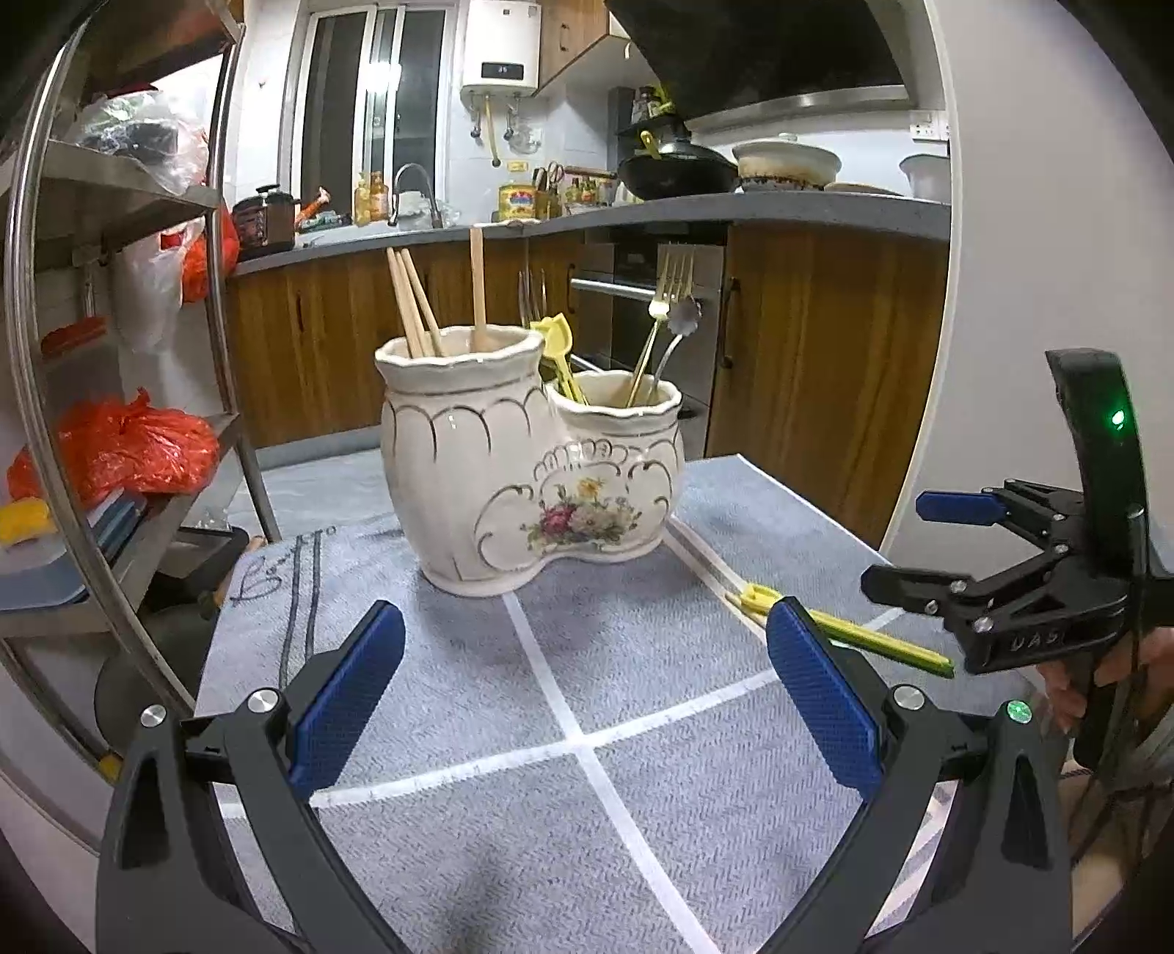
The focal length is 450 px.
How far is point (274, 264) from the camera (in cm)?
113.2
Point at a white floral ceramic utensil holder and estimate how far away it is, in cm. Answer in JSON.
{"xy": [507, 478], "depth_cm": 20.4}
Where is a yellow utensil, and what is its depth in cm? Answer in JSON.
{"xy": [556, 332], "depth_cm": 26.2}
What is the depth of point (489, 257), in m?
1.460
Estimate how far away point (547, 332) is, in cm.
25.8
